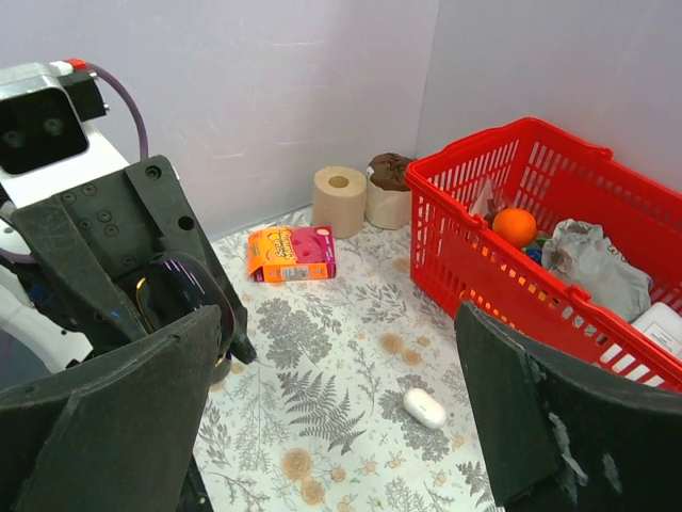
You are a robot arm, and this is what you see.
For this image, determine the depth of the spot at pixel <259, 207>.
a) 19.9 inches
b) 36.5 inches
b) 36.5 inches
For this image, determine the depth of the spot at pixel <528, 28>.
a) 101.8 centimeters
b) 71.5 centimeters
b) 71.5 centimeters
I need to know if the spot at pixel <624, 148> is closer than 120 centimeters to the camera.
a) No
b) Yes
b) Yes
